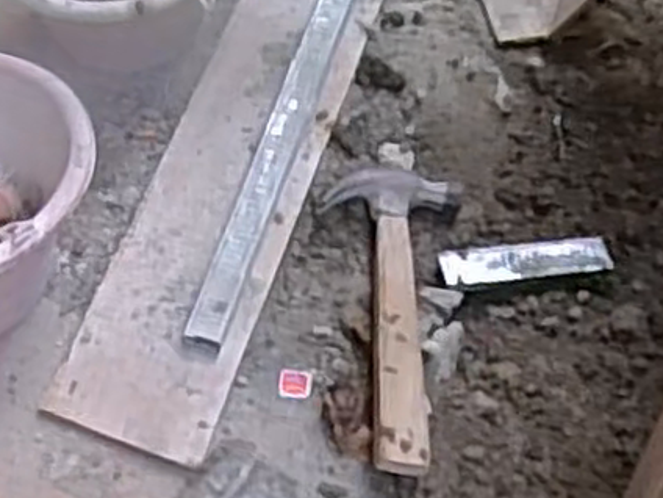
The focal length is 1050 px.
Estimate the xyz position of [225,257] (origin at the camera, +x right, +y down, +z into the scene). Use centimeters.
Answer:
(-8.7, 0.7, 86.8)

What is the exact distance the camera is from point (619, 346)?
0.88 metres

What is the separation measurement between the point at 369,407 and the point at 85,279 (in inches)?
10.70

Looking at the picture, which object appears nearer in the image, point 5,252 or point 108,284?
point 5,252

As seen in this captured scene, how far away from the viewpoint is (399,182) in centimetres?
91.6

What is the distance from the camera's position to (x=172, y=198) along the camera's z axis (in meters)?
0.92

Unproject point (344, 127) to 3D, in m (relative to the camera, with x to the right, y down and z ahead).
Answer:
(0.011, -0.108, 0.948)

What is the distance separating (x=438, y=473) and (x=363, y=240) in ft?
0.64

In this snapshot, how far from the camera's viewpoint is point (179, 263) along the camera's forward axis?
886mm

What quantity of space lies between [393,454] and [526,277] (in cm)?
19.3

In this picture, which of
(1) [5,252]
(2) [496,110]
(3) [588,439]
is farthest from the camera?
(2) [496,110]

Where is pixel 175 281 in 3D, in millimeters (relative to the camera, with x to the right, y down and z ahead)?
(-129, 27, 878)

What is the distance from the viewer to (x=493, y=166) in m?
0.96

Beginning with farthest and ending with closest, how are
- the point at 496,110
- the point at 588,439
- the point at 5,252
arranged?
the point at 496,110 → the point at 588,439 → the point at 5,252

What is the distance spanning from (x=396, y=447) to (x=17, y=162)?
1.309 feet

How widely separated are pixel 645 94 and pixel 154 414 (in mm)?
527

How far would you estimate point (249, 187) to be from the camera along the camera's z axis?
35.22 inches

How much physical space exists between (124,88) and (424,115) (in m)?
0.28

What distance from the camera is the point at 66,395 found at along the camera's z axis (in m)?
0.83

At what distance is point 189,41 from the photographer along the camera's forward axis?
1.01 m

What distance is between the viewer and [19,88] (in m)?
0.91
